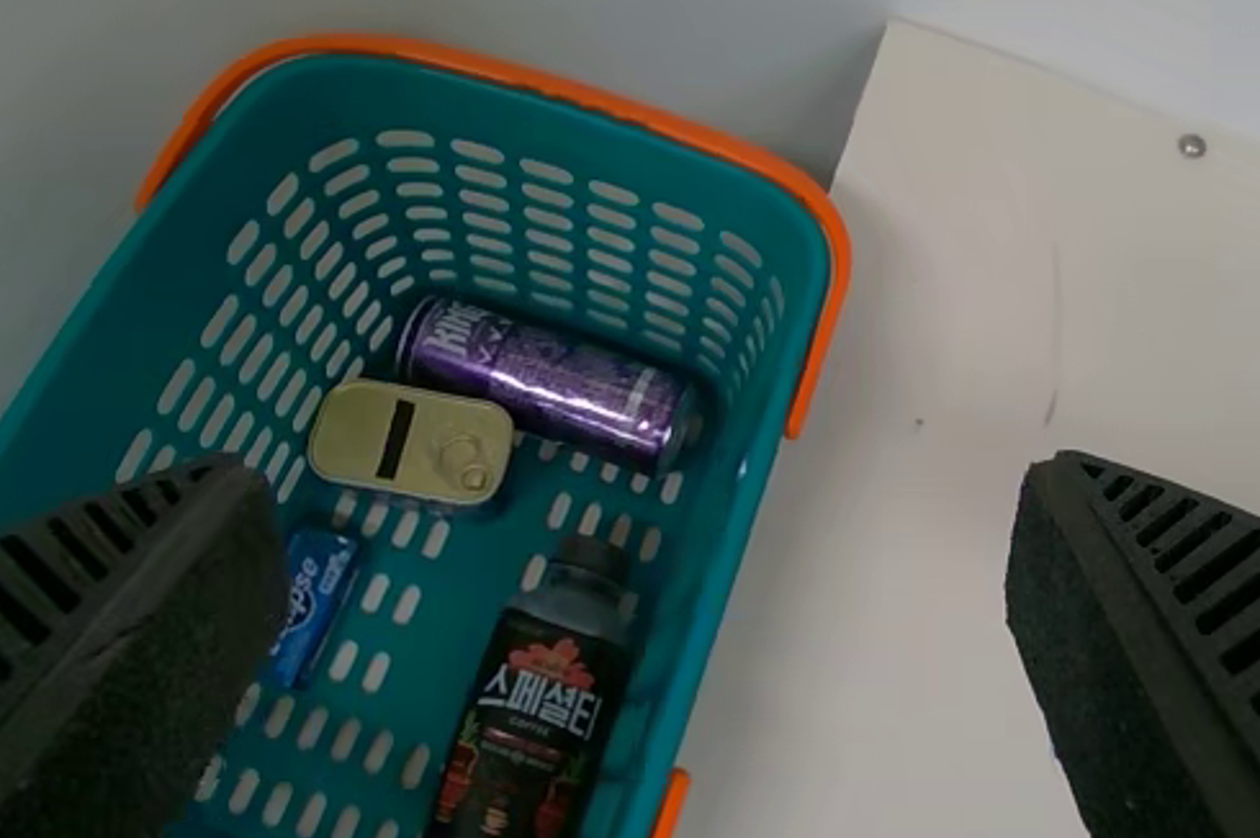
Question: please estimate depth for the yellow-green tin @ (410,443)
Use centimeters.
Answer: 51.4

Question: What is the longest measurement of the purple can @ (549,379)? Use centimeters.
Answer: 15.3

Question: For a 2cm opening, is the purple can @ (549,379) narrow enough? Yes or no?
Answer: No.

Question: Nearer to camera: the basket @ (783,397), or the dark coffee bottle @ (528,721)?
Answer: basket

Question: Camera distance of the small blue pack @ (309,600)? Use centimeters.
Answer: 50.2

